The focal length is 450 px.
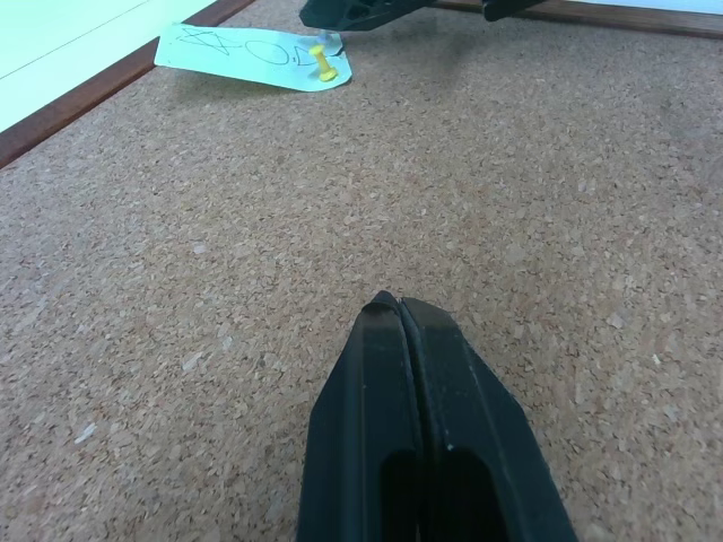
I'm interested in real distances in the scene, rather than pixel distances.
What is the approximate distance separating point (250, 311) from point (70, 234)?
0.070 metres

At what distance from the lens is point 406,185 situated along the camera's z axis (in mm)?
139

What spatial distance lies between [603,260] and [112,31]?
299mm

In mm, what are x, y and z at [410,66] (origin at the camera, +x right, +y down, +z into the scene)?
(21, -88, 185)

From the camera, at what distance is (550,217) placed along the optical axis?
12.6cm

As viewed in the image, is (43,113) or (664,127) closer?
(664,127)

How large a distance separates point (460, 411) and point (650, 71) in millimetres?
172

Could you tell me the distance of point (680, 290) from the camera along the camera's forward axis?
0.108m

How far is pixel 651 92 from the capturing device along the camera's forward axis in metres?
0.159

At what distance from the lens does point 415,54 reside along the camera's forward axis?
191mm

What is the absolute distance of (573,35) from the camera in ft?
0.623

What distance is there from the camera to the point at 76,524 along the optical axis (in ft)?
0.282

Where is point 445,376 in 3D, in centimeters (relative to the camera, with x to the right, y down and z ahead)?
(1.3, 1.6, 7.0)

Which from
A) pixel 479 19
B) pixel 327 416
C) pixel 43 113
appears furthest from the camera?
pixel 479 19

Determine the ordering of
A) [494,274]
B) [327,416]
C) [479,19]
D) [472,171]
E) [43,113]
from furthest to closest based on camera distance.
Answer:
1. [479,19]
2. [43,113]
3. [472,171]
4. [494,274]
5. [327,416]

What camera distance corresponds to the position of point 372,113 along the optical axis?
0.165 metres

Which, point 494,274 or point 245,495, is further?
point 494,274

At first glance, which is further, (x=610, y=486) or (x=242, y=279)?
(x=242, y=279)

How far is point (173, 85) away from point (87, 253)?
0.318ft

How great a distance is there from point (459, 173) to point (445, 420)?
0.096m

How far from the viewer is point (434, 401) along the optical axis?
0.212ft

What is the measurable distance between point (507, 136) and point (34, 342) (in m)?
0.152

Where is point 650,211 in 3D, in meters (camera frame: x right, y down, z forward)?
(0.082, -0.019, 0.124)
